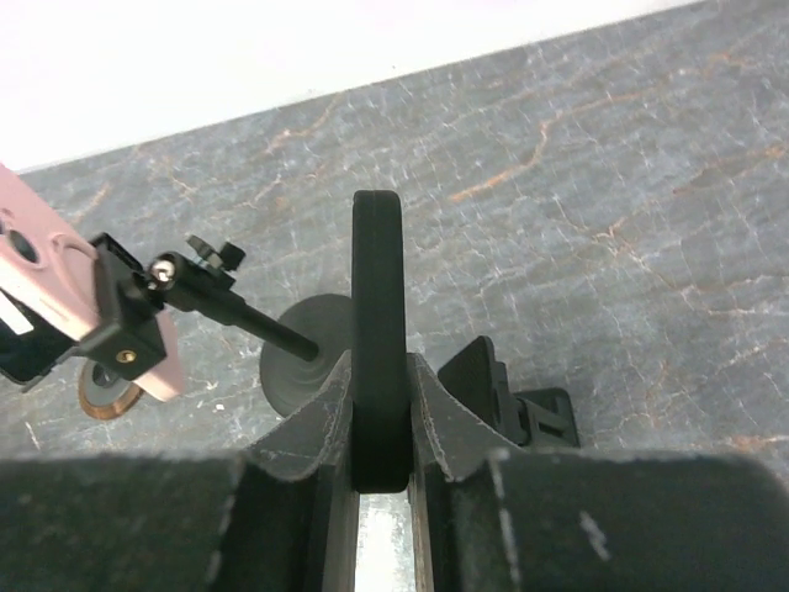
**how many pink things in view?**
just one

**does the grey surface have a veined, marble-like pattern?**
yes, it does

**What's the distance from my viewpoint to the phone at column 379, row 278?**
11.7 cm

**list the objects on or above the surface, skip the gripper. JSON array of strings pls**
["pink phone or phone case with round cutouts", "black stand with round base", "small black folding stand", "round ring-like object with brown rim"]

